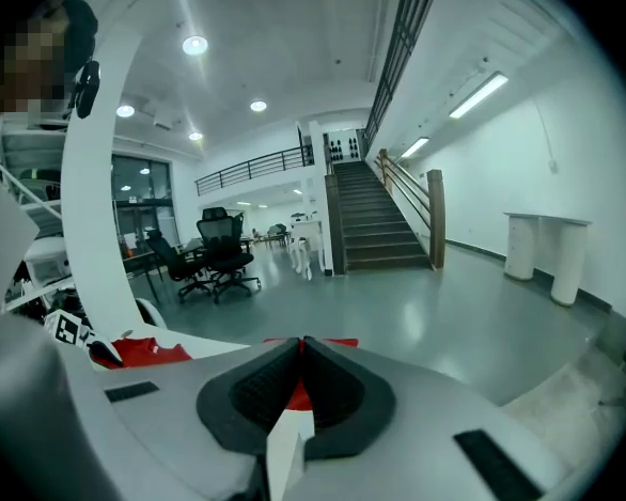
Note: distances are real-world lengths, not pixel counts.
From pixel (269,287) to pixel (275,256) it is 1.77 meters.
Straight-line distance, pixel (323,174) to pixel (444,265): 2.11 meters.
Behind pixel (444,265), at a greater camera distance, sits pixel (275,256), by 1.76 meters.
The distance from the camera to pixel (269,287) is 2.03 meters.
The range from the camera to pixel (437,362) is 0.69 meters.
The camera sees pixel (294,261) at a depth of 2.68 meters.
